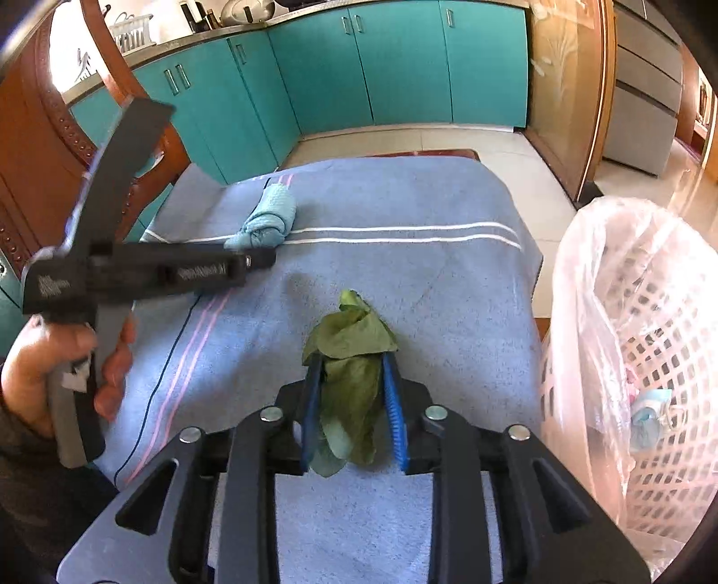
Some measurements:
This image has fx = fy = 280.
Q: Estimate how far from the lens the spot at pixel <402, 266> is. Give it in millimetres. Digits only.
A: 189
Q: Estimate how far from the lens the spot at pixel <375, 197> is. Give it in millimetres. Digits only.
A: 239
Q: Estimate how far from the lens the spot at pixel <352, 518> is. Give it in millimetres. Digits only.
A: 103
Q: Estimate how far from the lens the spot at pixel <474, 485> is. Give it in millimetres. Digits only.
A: 49
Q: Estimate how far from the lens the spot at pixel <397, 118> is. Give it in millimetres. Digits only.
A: 1238
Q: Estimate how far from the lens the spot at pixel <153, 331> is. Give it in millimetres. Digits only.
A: 215
